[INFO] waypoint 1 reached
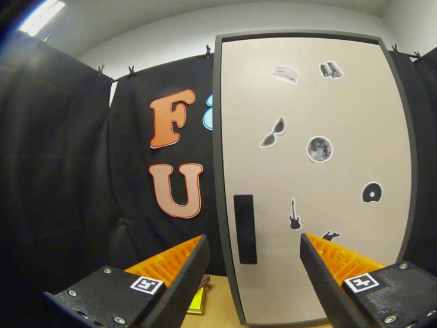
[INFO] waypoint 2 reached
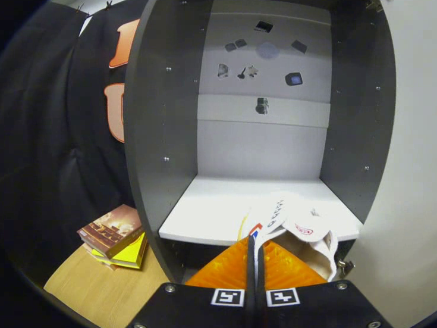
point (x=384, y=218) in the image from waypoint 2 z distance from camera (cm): 17.4
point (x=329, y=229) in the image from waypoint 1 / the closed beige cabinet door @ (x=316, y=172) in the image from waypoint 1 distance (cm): 11.6
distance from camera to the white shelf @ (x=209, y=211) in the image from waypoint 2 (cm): 33.1
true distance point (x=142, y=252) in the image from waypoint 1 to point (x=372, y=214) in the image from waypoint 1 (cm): 107.2
